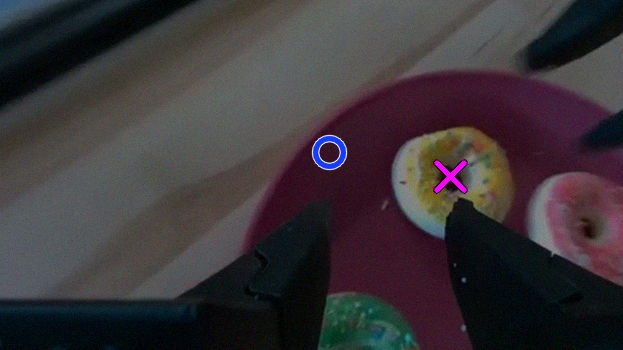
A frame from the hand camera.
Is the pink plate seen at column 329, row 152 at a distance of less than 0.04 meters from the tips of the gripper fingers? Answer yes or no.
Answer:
no
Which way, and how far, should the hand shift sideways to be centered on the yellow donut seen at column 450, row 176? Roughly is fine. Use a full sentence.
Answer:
The lateral move that lines the hand up with the yellow donut seen at column 450, row 176 is 0.03 meters right.
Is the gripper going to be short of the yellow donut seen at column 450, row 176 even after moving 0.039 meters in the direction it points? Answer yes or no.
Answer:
yes
